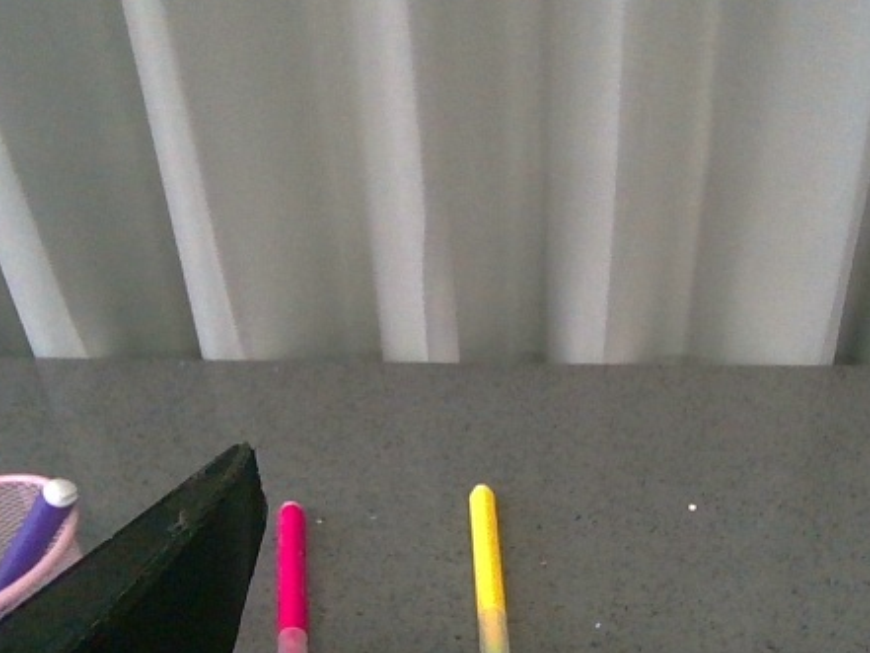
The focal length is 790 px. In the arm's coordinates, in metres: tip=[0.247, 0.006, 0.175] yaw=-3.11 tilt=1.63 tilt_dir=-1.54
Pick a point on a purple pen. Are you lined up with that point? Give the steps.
Purple pen: at (58, 498)
Spot straight below the gripper: below the picture
Gap right in the picture ≈ -0.229 m
Gap up in the picture ≈ 0.208 m
Picture right, in the arm's axes = (cos(yaw), sin(yaw)) = (cos(-3.11), sin(-3.11)) = (-1.000, -0.032)
Picture up, in the arm's axes = (-sin(yaw), cos(yaw)) = (0.032, -1.000)
Move = gap right × picture right + gap up × picture up = -0.229 × (-1.000, -0.032) + 0.208 × (0.032, -1.000) = (0.236, -0.201) m
Target = tip + move = (0.247, 0.006) + (0.236, -0.201) = (0.483, -0.195) m
Distance to move = √(0.236² + (-0.201)²) = 0.310 m
Lined up (within 0.02 m)? 0.310 ≥ 0.02, so no
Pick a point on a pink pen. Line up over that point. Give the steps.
Pink pen: at (290, 563)
Spot straight below the gripper: below the picture
Gap right in the picture ≈ -0.143 m
Gap up in the picture ≈ 0.257 m
Picture right, in the arm's axes = (cos(yaw), sin(yaw)) = (cos(-3.11), sin(-3.11)) = (-1.000, -0.032)
Picture up, in the arm's axes = (-sin(yaw), cos(yaw)) = (0.032, -1.000)
Move = gap right × picture right + gap up × picture up = -0.143 × (-1.000, -0.032) + 0.257 × (0.032, -1.000) = (0.151, -0.252) m
Target = tip + move = (0.247, 0.006) + (0.151, -0.252) = (0.398, -0.246) m
Distance to move = √(0.151² + (-0.252)²) = 0.294 m
Lined up before moving (within 0.02 m)? 0.294 ≥ 0.02, so no
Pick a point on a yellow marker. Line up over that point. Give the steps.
Yellow marker: at (488, 563)
Spot straight below the gripper: below the picture
Gap right in the picture ≈ -0.028 m
Gap up in the picture ≈ 0.258 m
Picture right, in the arm's axes = (cos(yaw), sin(yaw)) = (cos(-3.11), sin(-3.11)) = (-1.000, -0.032)
Picture up, in the arm's axes = (-sin(yaw), cos(yaw)) = (0.032, -1.000)
Move = gap right × picture right + gap up × picture up = -0.028 × (-1.000, -0.032) + 0.258 × (0.032, -1.000) = (0.036, -0.257) m
Target = tip + move = (0.247, 0.006) + (0.036, -0.257) = (0.283, -0.251) m
Distance to move = √(0.036² + (-0.257)²) = 0.260 m
Lined up before moving (within 0.02 m)? 0.260 ≥ 0.02, so no
